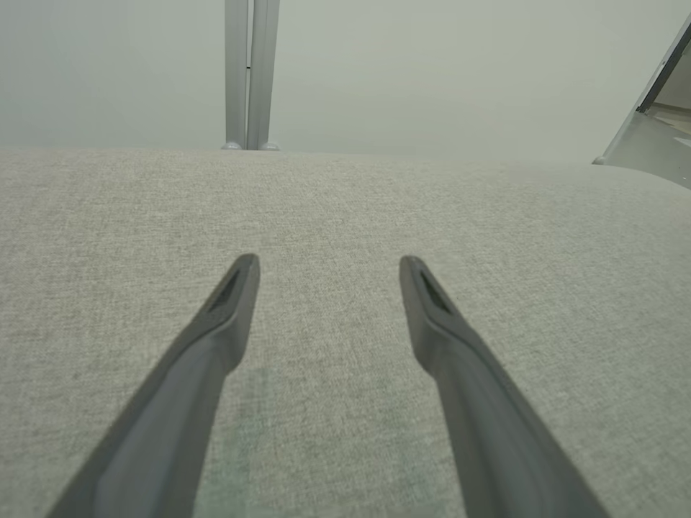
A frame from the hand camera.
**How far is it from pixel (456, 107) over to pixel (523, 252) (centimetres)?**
59

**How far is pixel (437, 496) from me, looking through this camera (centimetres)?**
11

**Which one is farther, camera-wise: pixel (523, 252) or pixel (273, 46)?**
pixel (273, 46)

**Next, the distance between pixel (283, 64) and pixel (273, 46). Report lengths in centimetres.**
3

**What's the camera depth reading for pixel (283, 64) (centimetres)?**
54

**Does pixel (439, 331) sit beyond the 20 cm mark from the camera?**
no

